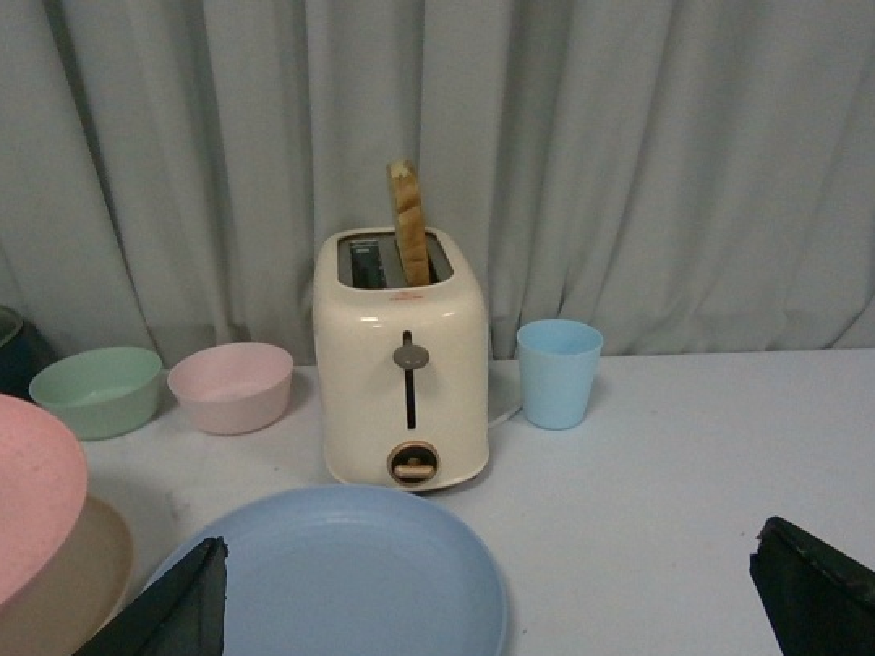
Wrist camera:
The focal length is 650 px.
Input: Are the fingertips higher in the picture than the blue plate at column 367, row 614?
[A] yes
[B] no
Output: A
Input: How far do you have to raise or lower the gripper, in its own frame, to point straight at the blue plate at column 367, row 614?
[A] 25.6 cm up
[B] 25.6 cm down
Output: B
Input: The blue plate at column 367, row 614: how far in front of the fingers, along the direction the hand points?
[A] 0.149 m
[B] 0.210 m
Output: B
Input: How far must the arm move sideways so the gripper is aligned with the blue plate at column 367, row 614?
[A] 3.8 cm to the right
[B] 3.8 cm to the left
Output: B
